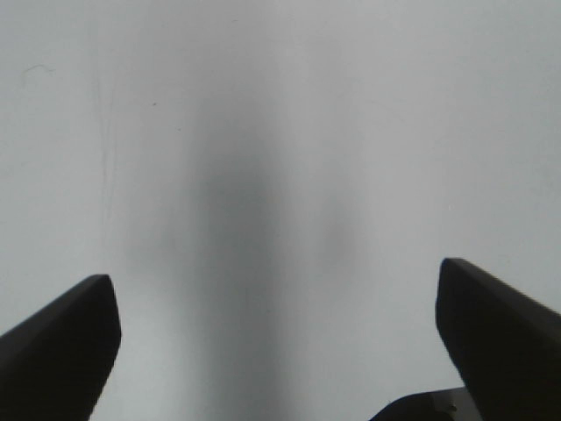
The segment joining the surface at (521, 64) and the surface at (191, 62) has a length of 24 cm.
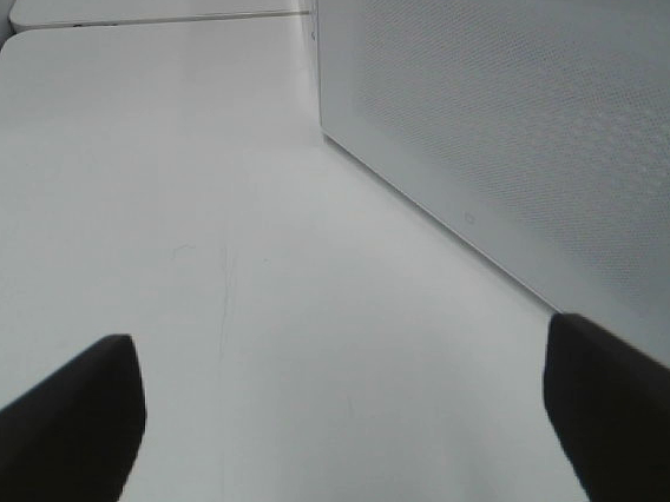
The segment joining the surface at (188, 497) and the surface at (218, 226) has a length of 21 cm.
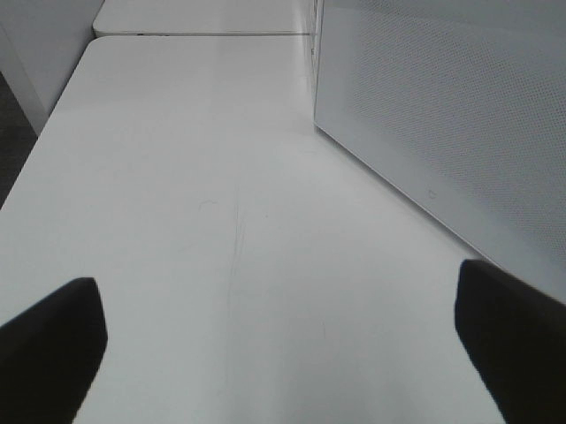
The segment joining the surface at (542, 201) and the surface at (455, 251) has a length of 11 cm.
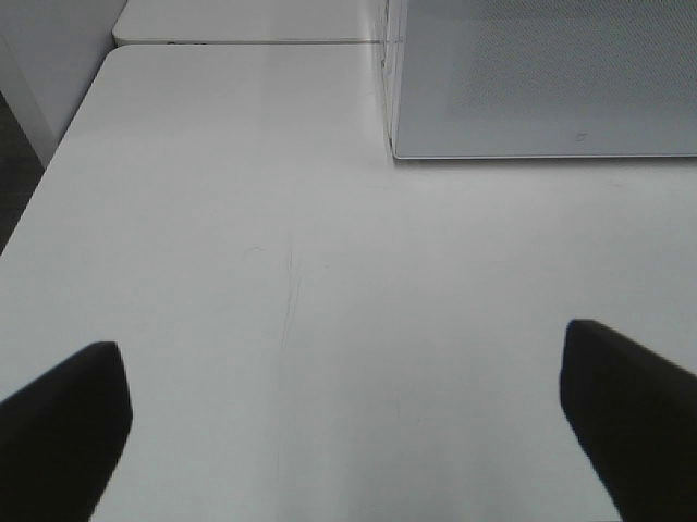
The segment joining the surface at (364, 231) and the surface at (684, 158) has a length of 34 cm.
